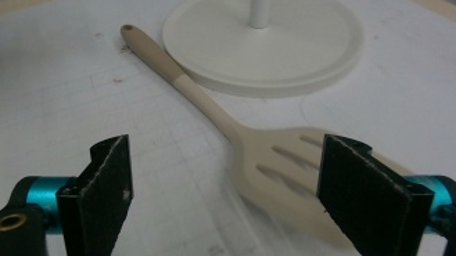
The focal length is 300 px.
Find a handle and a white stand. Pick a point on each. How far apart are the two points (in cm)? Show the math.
Handle: at (146, 49), depth ≈ 30.0 cm
White stand: at (275, 50), depth ≈ 28.6 cm
Difference in the image plane ≈ 12.5 cm
Depth difference = 30.0 - 28.6 = 1.4 cm
Straight-line distance = √(difference in the image plane² + depth difference²) = √(12.5² + 1.4²) = 12.6 cm
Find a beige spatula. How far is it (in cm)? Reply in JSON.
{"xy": [276, 154], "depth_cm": 20.0}
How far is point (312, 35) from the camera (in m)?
0.30
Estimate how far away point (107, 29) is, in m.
0.36
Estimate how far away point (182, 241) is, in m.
0.18
